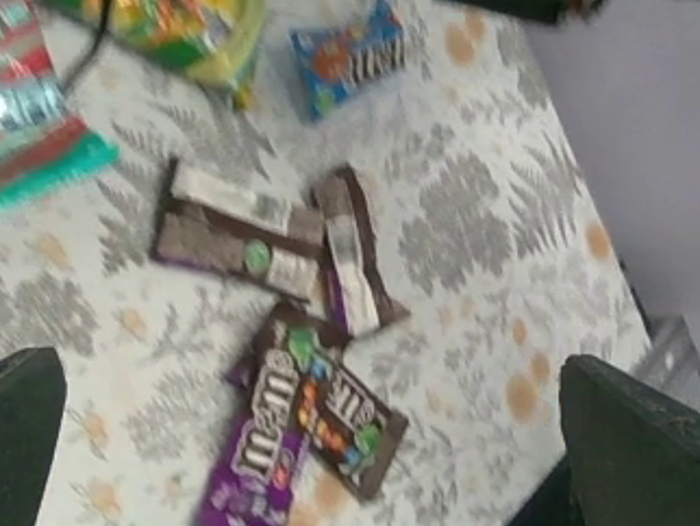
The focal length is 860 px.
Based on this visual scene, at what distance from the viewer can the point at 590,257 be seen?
0.817 m

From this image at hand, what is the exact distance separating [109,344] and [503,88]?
1.531 feet

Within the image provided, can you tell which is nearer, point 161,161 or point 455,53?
point 161,161

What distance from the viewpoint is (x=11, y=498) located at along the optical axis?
0.123 m

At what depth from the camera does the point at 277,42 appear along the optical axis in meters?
0.589

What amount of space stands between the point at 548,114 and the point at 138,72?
45.1 cm

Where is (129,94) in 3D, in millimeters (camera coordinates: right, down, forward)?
(-129, -98, 493)

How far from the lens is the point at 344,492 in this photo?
21.34 inches

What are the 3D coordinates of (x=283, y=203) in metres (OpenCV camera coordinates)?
(-0.042, -0.037, 0.532)

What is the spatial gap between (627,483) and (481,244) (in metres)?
0.590

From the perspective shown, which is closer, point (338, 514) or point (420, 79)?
point (338, 514)

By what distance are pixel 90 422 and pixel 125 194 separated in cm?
12.9

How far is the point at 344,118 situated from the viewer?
24.41 inches

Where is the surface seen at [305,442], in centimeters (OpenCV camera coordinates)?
(-2.7, 10.6, 50.2)

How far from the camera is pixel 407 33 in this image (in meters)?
0.695

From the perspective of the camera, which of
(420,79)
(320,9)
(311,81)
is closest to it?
(311,81)

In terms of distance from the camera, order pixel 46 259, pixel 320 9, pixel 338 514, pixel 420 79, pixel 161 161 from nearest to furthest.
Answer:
pixel 46 259
pixel 161 161
pixel 338 514
pixel 320 9
pixel 420 79

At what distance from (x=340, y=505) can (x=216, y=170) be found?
224mm

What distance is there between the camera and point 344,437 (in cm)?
53.3

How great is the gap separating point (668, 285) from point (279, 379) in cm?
55.9

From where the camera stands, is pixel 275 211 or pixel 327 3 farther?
pixel 327 3

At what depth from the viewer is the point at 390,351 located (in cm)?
59.9

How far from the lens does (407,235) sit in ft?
2.098
